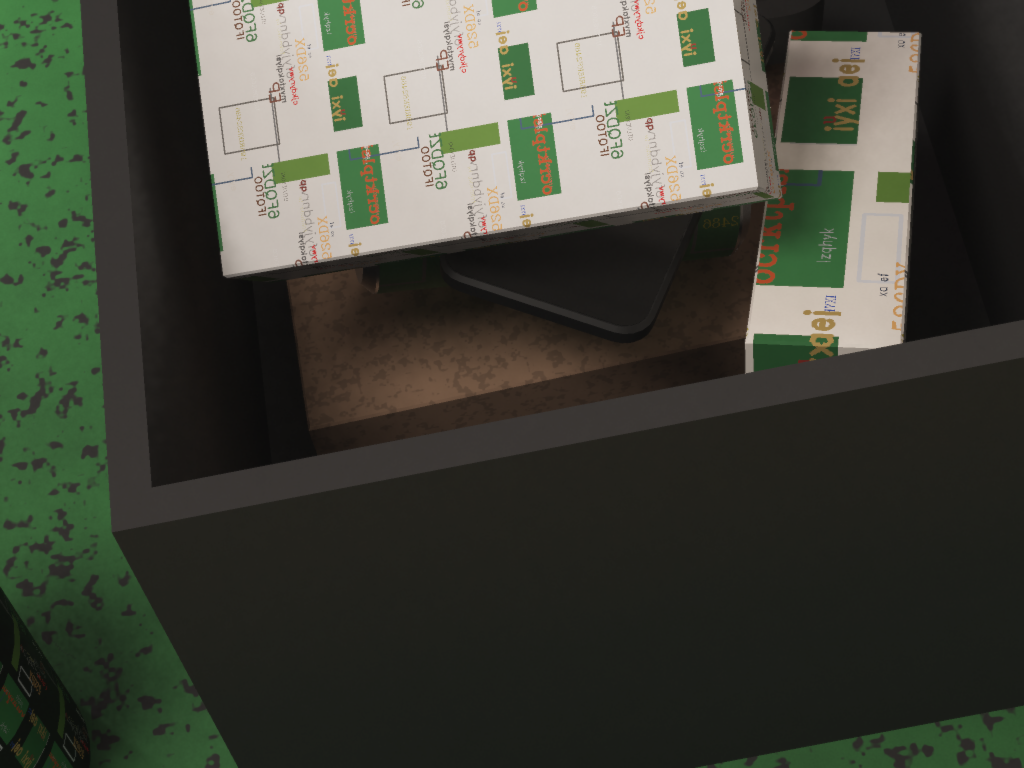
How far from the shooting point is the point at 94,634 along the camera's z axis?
85.2 centimetres

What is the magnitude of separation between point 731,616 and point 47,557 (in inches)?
11.55

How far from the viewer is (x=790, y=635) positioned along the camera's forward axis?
0.723 meters

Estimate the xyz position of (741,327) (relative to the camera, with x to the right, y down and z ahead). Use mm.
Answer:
(80, -20, 807)

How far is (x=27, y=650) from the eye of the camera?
0.758 meters

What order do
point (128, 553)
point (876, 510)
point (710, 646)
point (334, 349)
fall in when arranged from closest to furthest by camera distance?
1. point (128, 553)
2. point (876, 510)
3. point (710, 646)
4. point (334, 349)

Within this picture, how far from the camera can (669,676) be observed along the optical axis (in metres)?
0.734

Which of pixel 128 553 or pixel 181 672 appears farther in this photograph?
pixel 181 672

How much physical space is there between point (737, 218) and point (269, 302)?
220 mm

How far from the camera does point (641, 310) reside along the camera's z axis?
28.87 inches

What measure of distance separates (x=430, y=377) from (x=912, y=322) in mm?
194

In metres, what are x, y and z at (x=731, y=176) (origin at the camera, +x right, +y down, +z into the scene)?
(0.064, -0.061, 0.679)

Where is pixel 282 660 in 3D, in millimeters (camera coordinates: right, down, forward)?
(-68, 82, 688)

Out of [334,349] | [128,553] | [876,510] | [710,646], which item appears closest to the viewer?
[128,553]

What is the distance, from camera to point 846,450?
2.087 feet

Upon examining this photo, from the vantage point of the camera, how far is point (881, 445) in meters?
0.637

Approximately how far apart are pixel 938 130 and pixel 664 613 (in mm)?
292

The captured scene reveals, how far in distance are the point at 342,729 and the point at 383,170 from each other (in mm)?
176

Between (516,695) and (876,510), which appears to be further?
(516,695)

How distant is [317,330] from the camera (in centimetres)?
82.8

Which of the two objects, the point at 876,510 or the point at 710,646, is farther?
the point at 710,646

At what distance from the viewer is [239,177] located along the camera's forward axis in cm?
72.8

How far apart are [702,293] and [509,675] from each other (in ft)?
0.563
